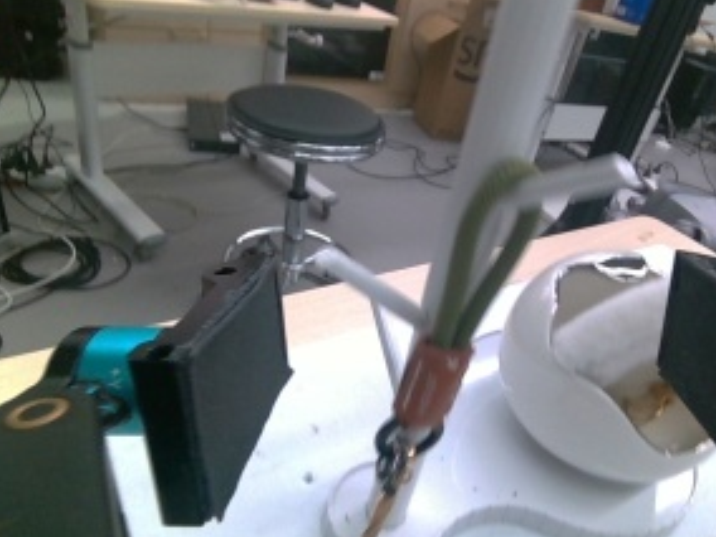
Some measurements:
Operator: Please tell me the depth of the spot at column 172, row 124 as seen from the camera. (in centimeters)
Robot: 217.5 cm
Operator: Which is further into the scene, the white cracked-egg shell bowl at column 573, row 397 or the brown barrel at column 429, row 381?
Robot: the white cracked-egg shell bowl
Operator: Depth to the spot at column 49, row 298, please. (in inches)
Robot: 50.9 in
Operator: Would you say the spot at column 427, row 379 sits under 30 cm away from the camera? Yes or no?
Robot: yes
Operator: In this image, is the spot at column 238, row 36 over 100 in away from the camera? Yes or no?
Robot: no
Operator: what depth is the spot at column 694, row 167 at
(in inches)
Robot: 117.6 in
